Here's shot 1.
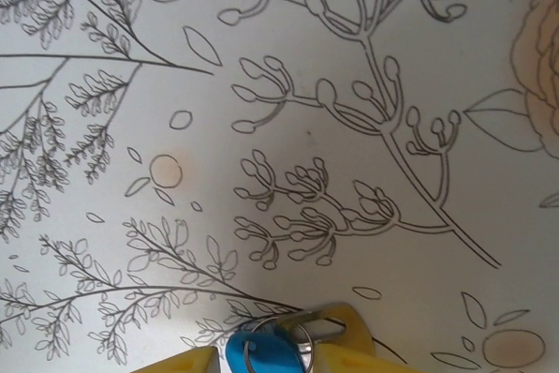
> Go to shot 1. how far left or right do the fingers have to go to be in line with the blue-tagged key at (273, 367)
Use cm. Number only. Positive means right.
0.2
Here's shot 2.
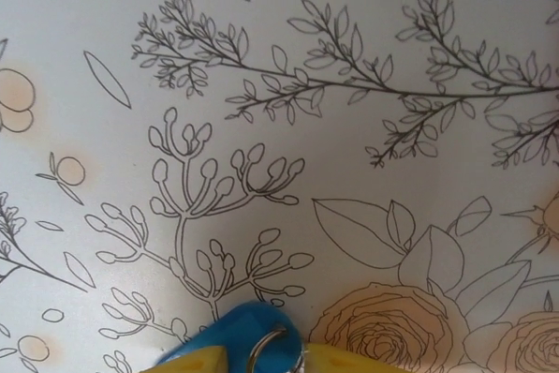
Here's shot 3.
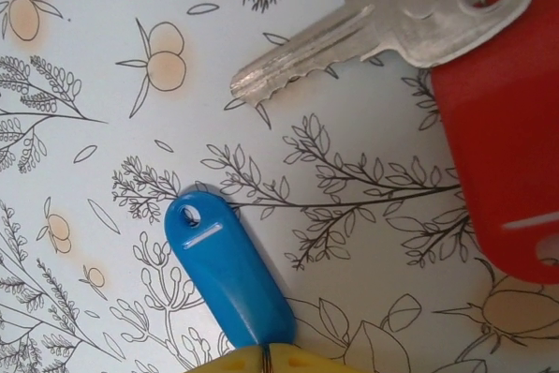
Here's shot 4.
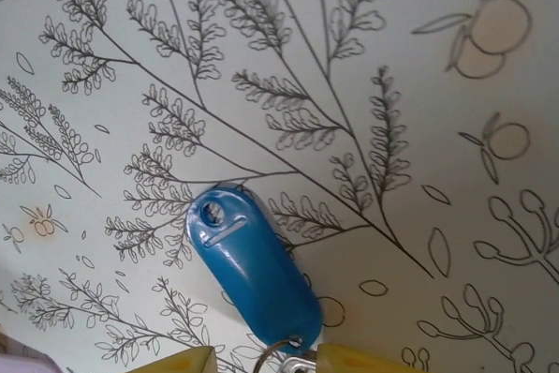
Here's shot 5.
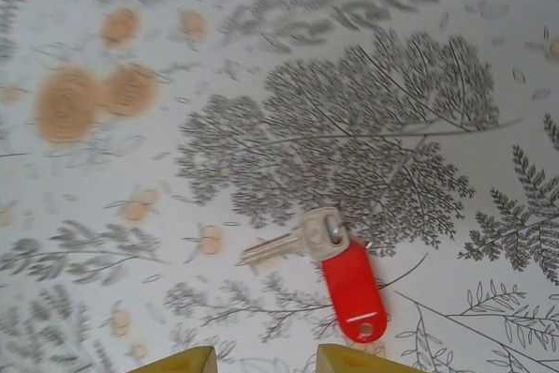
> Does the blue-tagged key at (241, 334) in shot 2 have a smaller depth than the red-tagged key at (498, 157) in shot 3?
No
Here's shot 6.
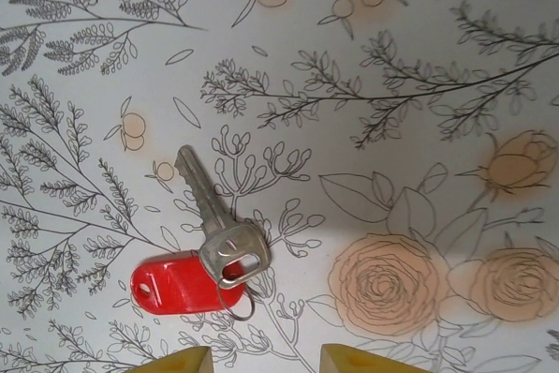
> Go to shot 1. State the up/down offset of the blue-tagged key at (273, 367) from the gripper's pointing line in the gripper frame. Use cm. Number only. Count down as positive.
0.5
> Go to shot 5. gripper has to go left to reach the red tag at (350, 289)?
No
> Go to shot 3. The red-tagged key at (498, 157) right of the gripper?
Yes
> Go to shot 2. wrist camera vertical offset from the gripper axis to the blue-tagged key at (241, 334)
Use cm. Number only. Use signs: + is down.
-0.6
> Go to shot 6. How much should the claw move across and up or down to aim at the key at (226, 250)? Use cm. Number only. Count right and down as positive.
[-1.4, -0.4]
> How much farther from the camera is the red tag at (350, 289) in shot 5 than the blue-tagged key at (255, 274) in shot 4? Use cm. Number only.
7.2
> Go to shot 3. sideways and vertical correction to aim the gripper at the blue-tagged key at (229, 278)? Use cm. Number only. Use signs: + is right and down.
[-0.9, -2.0]
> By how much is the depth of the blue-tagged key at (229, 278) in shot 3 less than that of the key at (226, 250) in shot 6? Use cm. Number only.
4.5
